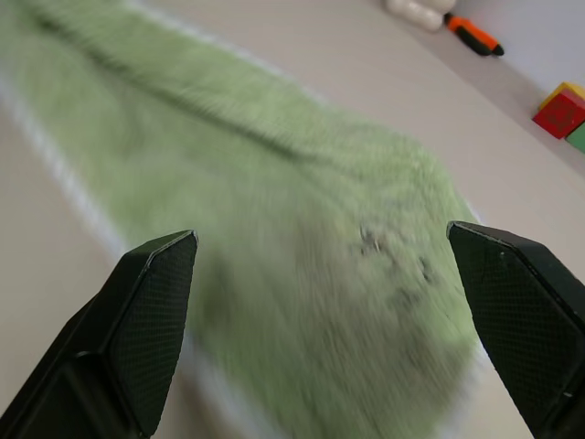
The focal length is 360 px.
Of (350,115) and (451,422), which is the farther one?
(350,115)

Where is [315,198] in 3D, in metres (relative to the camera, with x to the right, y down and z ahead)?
(0.014, -0.010, 0.186)

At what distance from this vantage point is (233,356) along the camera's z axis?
0.395 feet

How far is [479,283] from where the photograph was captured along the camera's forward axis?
8.8 centimetres

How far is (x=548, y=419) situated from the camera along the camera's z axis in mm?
63

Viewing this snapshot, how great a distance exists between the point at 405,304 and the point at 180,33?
0.228 meters

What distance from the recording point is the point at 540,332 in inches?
2.56

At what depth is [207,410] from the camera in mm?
110

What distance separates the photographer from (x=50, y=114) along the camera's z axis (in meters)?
0.165

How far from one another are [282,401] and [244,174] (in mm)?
108

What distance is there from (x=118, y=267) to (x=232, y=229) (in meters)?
0.085

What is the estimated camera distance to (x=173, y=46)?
9.20 inches

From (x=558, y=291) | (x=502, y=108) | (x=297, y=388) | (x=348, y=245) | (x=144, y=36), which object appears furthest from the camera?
(x=502, y=108)

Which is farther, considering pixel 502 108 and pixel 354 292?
pixel 502 108

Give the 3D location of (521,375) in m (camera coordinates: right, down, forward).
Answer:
(0.046, 0.031, 0.071)

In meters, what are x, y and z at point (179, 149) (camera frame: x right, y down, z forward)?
(-0.054, -0.034, 0.179)

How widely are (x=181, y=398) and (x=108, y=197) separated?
0.085m

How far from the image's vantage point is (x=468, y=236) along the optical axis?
3.68 inches

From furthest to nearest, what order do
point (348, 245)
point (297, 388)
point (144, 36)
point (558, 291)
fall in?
point (144, 36) → point (348, 245) → point (297, 388) → point (558, 291)

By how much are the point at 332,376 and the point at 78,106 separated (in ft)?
0.552

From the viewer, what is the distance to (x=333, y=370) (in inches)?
5.02

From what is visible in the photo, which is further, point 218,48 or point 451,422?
point 218,48

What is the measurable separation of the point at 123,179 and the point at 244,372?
0.095m
